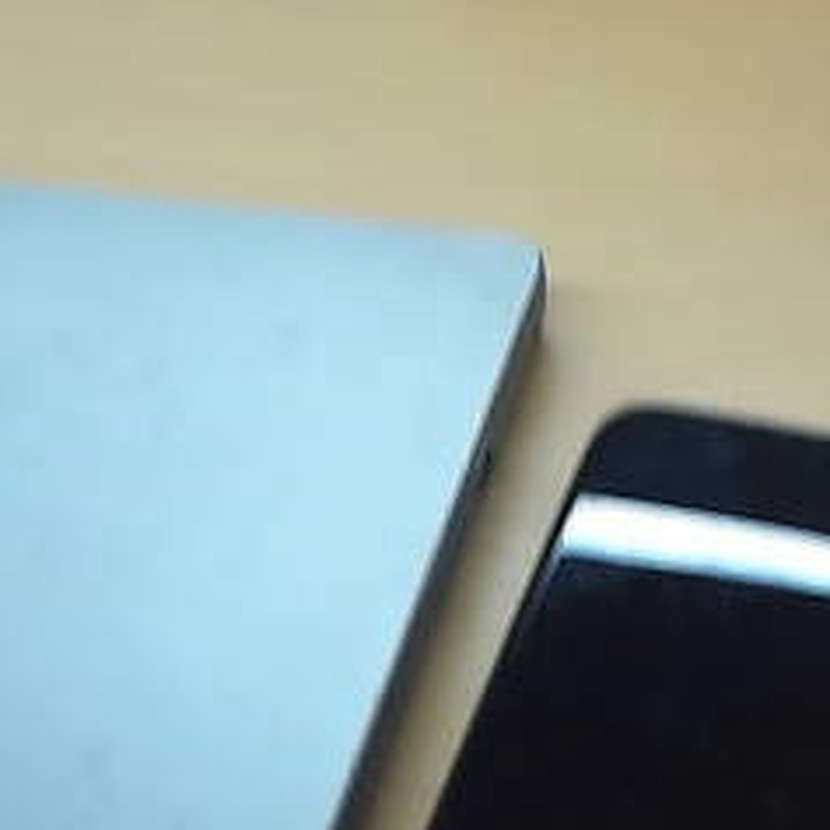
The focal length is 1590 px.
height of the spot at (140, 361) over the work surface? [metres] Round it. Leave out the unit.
0.02
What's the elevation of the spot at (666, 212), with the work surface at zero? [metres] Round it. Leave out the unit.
0.00
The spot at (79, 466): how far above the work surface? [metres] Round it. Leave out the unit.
0.02
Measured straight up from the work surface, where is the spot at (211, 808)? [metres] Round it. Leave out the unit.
0.02
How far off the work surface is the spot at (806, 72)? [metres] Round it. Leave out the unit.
0.00
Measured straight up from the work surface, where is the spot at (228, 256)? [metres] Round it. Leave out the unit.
0.02
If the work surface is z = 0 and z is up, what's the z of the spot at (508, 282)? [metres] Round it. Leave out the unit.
0.02
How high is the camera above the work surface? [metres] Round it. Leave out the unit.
0.27
